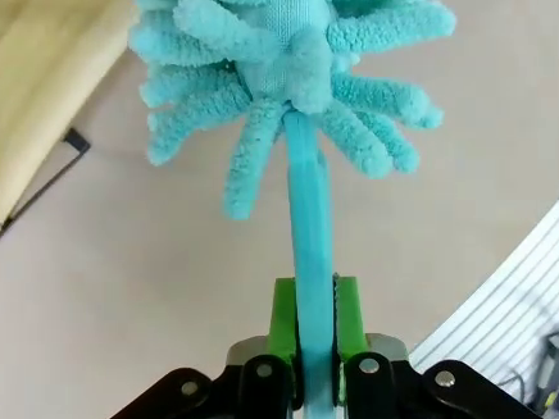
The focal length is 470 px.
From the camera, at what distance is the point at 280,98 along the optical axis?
121 millimetres

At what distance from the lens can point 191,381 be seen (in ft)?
0.358

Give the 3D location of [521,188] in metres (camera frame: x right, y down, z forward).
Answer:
(0.241, -0.018, 0.422)

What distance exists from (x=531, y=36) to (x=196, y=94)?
373 mm

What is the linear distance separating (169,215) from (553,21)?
401 mm

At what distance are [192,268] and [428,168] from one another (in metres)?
0.228

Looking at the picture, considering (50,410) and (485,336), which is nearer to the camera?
(50,410)

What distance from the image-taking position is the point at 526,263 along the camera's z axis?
63.4 centimetres

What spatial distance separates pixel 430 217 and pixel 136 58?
0.292 m

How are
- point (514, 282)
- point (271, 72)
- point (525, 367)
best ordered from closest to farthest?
point (271, 72)
point (514, 282)
point (525, 367)

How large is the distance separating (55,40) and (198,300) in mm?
287

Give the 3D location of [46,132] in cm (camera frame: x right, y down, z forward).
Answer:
(-10.8, -3.5, 19.5)

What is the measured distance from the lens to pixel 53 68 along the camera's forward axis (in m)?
0.185

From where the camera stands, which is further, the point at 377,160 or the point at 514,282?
the point at 514,282

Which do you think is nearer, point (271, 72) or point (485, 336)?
point (271, 72)

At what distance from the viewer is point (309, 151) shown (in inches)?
4.78

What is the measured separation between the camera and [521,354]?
0.698 metres

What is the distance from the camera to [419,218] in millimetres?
418

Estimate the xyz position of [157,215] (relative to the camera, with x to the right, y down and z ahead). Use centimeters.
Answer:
(-10.3, 0.6, 38.4)

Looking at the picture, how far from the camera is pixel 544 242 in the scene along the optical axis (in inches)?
24.66

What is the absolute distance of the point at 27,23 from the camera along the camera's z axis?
17.6cm

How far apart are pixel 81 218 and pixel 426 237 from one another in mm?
313

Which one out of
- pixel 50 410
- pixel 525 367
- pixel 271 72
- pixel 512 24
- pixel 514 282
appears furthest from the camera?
pixel 525 367
